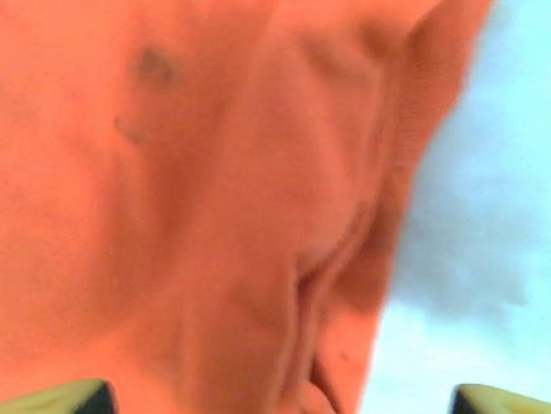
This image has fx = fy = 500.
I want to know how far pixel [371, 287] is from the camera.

Depth: 5.5 inches.

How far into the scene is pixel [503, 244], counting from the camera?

Pixel [503, 244] sits about 5.3 inches away.

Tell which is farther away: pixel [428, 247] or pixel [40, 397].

Pixel [428, 247] is farther.

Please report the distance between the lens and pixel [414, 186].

5.6 inches or so.

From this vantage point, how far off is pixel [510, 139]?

It's about 5.4 inches away.

